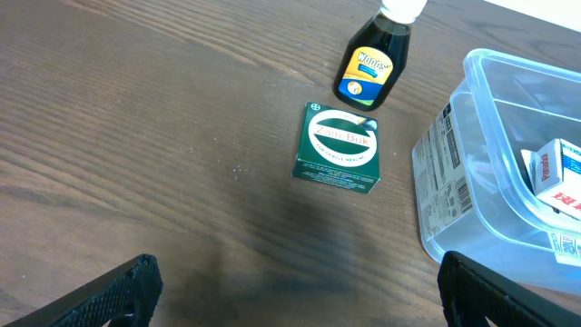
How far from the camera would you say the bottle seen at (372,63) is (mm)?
About 250 millimetres.
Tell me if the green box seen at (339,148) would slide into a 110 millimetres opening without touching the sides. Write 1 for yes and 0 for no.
1
